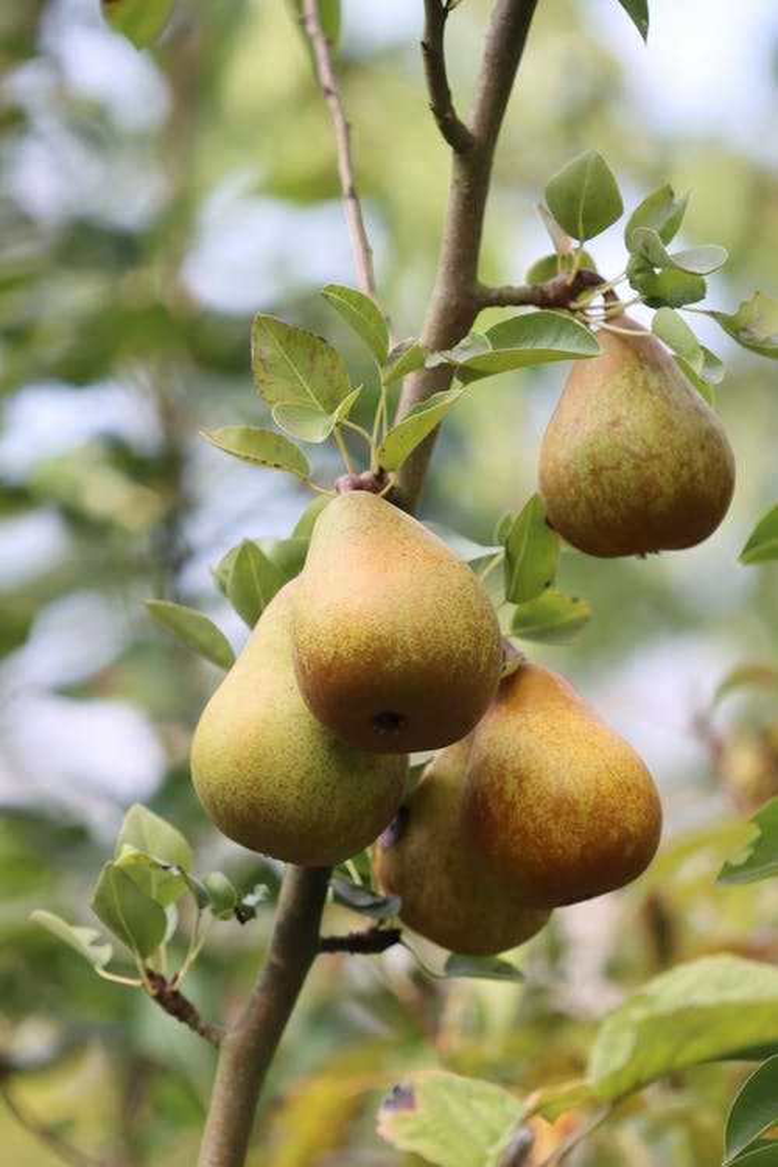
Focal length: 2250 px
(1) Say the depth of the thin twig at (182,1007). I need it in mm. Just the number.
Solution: 797
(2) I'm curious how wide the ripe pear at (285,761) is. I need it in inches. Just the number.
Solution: 2.9
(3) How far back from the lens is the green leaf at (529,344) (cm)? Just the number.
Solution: 73.1
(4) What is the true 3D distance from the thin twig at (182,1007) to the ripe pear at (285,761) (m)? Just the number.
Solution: 0.129
